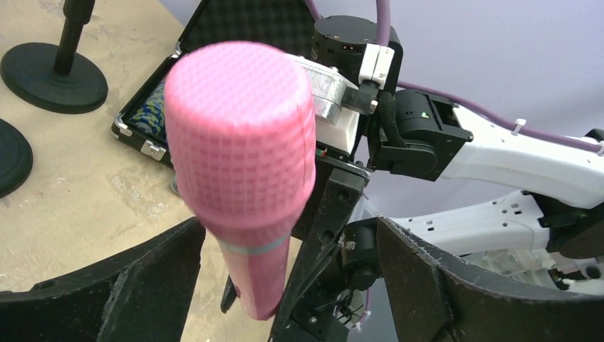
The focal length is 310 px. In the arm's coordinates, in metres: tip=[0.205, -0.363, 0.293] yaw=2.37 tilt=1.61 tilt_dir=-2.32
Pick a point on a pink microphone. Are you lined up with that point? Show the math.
Pink microphone: at (240, 115)
Going straight down, the gripper lands: below the image
Error right in the image ≈ -0.057 m
Error up in the image ≈ -0.032 m (measured parallel to the ground, though from here the point appears above the landing spot)
Image right, in the arm's axes = (cos(yaw), sin(yaw)) = (cos(2.37), sin(2.37)) = (-0.717, 0.697)
Image up, in the arm's axes = (-sin(yaw), cos(yaw)) = (-0.697, -0.717)
Move = error right × image right + error up × image up = -0.057 × (-0.717, 0.697) + (-0.032) × (-0.697, -0.717) = (0.063, -0.017) m
Goal = tip + move = (0.205, -0.363) + (0.063, -0.017) = (0.268, -0.380) m
Distance to move = √(0.063² + (-0.017)²) = 0.065 m
Lined up (within 0.02 m)? 0.065 ≥ 0.02, so no
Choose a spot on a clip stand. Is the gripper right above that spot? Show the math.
Clip stand: at (61, 87)
Going straight down, the gripper lands: below the image
Error right in the image ≈ -0.191 m
Error up in the image ≈ 0.266 m
Image right, in the arm's axes = (cos(yaw), sin(yaw)) = (cos(2.37), sin(2.37)) = (-0.717, 0.697)
Image up, in the arm's axes = (-sin(yaw), cos(yaw)) = (-0.697, -0.717)
Move = error right × image right + error up × image up = -0.191 × (-0.717, 0.697) + 0.266 × (-0.697, -0.717) = (-0.048, -0.324) m
Goal = tip + move = (0.205, -0.363) + (-0.048, -0.324) = (0.157, -0.687) m
Distance to move = √((-0.048)² + (-0.324)²) = 0.328 m
Lined up (within 0.02 m)? 0.328 ≥ 0.02, so no
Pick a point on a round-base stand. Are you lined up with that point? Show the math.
Round-base stand: at (16, 149)
Going straight down, the gripper lands: below the image
Error right in the image ≈ -0.180 m
Error up in the image ≈ 0.159 m
Image right, in the arm's axes = (cos(yaw), sin(yaw)) = (cos(2.37), sin(2.37)) = (-0.717, 0.697)
Image up, in the arm's axes = (-sin(yaw), cos(yaw)) = (-0.697, -0.717)
Move = error right × image right + error up × image up = -0.180 × (-0.717, 0.697) + 0.159 × (-0.697, -0.717) = (0.018, -0.239) m
Goal = tip + move = (0.205, -0.363) + (0.018, -0.239) = (0.223, -0.602) m
Distance to move = √(0.018² + (-0.239)²) = 0.240 m
Lined up (within 0.02 m)? 0.240 ≥ 0.02, so no
